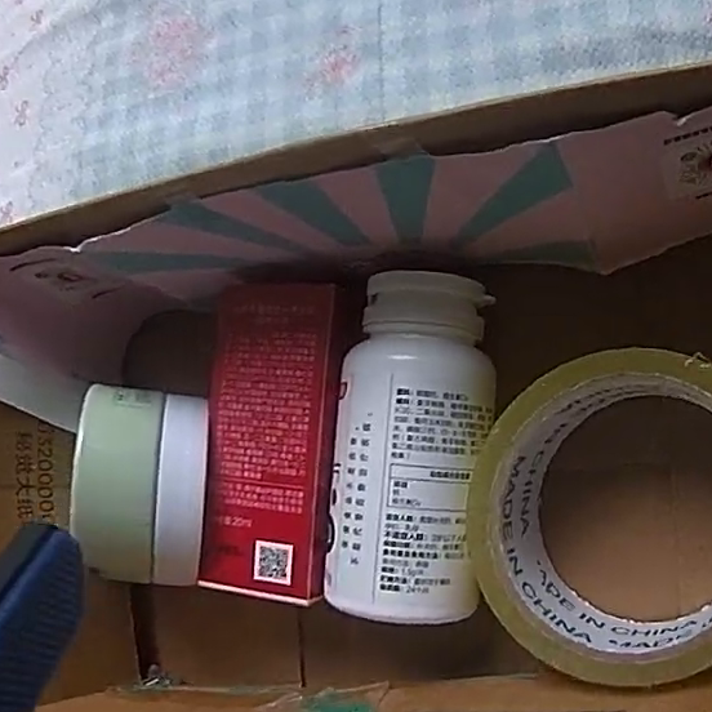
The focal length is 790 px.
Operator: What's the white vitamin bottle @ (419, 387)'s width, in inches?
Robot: 1.7 in.
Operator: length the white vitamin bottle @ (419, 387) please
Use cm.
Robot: 10.6 cm.
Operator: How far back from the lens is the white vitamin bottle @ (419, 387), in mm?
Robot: 231 mm.
